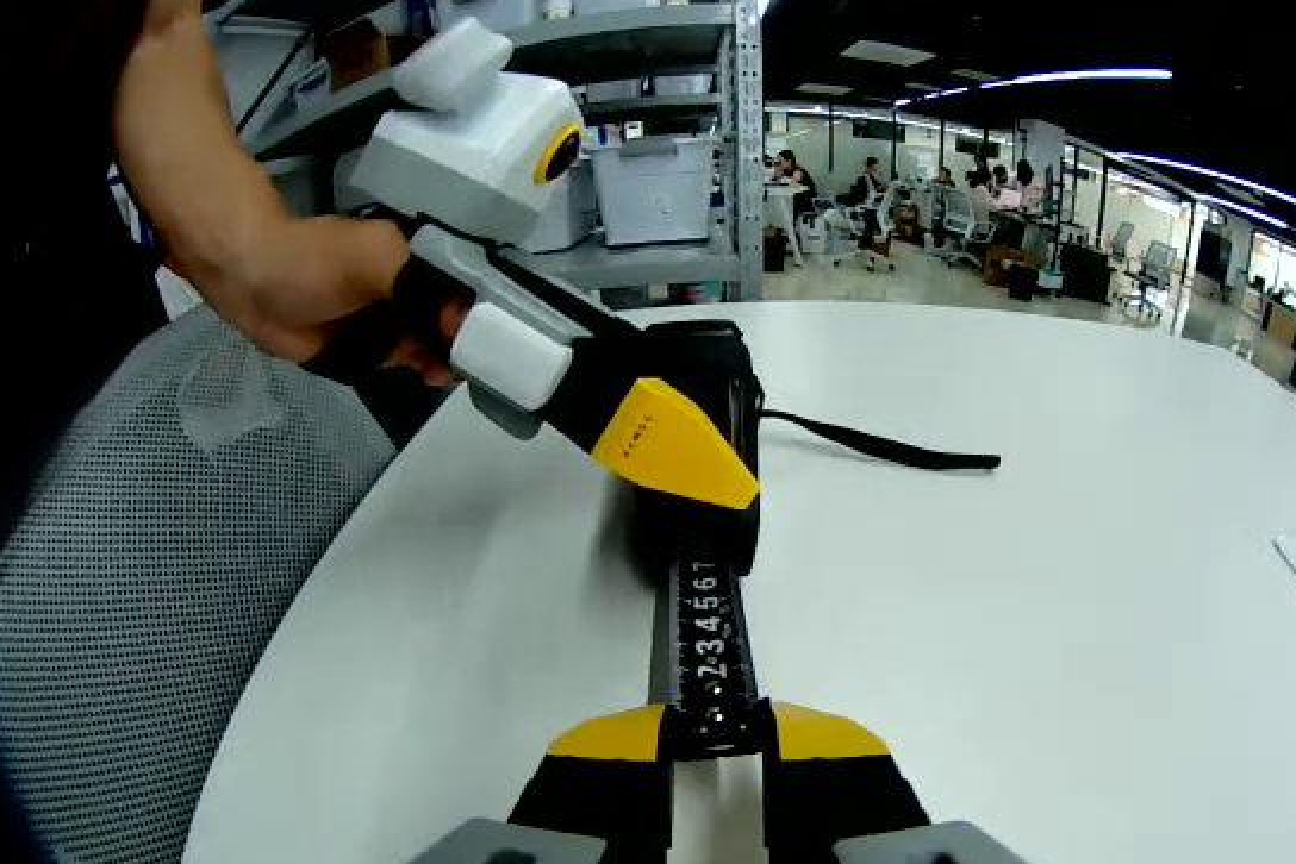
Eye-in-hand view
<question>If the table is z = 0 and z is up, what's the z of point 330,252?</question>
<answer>0.144 m</answer>
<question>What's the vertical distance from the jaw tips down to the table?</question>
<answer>0.024 m</answer>
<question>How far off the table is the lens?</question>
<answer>0.146 m</answer>
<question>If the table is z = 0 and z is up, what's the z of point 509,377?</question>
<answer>0.095 m</answer>
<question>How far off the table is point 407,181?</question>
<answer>0.160 m</answer>
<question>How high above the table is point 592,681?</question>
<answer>0.000 m</answer>
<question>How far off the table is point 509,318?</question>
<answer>0.111 m</answer>
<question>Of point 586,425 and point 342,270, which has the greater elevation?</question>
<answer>Point 342,270</answer>
